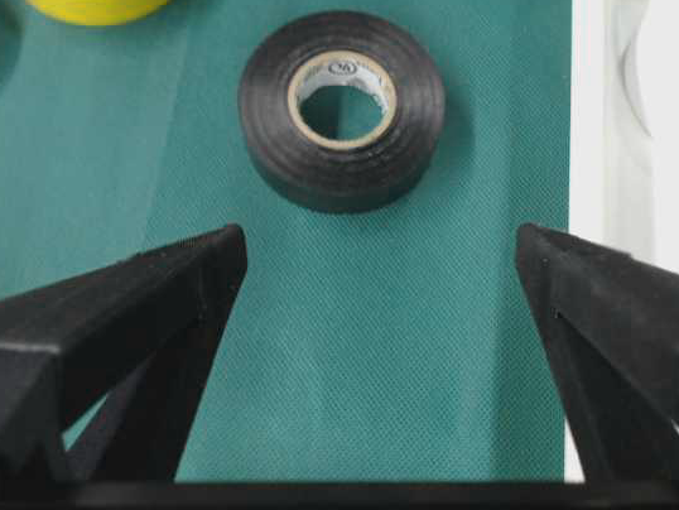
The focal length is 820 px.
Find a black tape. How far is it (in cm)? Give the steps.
Pixel: (326, 178)
Edges: (240, 111), (443, 111)
Span in the image = 443 - 240 = 203 px
Actual span ≈ 6.8 cm
Distance from the camera = focal length · actual span / span in the image = 820 · 6.8 / 203 = 27.5 cm
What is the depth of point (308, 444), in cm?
25.6
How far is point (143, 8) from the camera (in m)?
0.299
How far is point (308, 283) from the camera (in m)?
0.273
